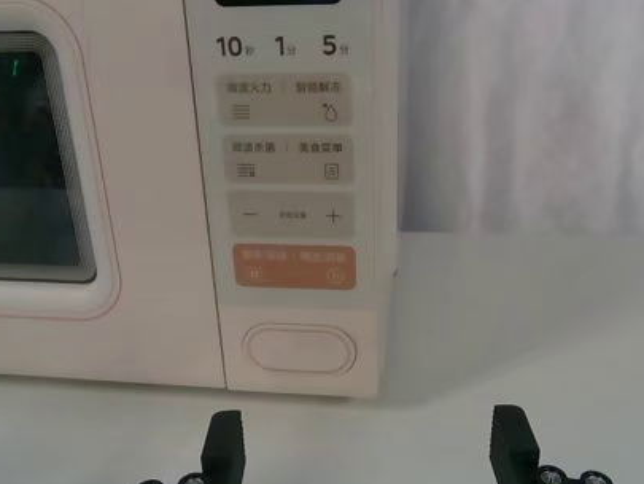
> Is the separation between the spot at 291,303 and the camera under 6 inches? Return a boolean.
False
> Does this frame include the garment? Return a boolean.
False
> What's the camera's distance to the control panel? Answer in a sentence.
The z-distance from the camera to the control panel is 10.9 inches.
